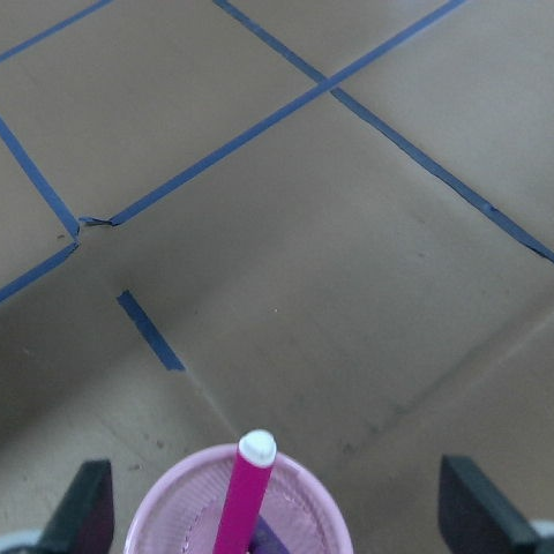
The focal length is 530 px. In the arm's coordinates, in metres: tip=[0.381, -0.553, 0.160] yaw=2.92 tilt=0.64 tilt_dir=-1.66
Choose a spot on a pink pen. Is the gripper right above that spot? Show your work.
Pink pen: pixel (248, 491)
Where the gripper would land: (282, 513)
Offset right in the picture ≈ -0.012 m
Offset up in the picture ≈ 0.004 m
Picture right, in the arm's axes = (cos(yaw), sin(yaw)) = (cos(2.92), sin(2.92)) = (-0.976, 0.220)
Picture up, in the arm's axes = (-sin(yaw), cos(yaw)) = (-0.220, -0.976)
Move = offset right × picture right + offset up × picture up = -0.012 × (-0.976, 0.220) + 0.004 × (-0.220, -0.976) = (0.011, -0.007) m
New position = tip + move = (0.381, -0.553) + (0.011, -0.007) = (0.392, -0.560) m
Distance to move = √(0.011² + (-0.007)²) = 0.013 m
Lined up (within 0.02 m)? 0.013 < 0.02, so yes
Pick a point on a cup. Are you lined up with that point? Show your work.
Cup: pixel (173, 508)
Where the gripper would land: (282, 513)
Offset right in the picture ≈ -0.048 m
Offset up in the picture ≈ 0.002 m
Picture right, in the arm's axes = (cos(yaw), sin(yaw)) = (cos(2.92), sin(2.92)) = (-0.976, 0.220)
Picture up, in the arm's axes = (-sin(yaw), cos(yaw)) = (-0.220, -0.976)
Move = offset right × picture right + offset up × picture up = -0.048 × (-0.976, 0.220) + 0.002 × (-0.220, -0.976) = (0.046, -0.013) m
New position = tip + move = (0.381, -0.553) + (0.046, -0.013) = (0.427, -0.566) m
Distance to move = √(0.046² + (-0.013)²) = 0.048 m
Lined up (within 0.02 m)? 0.048 ≥ 0.02, so no
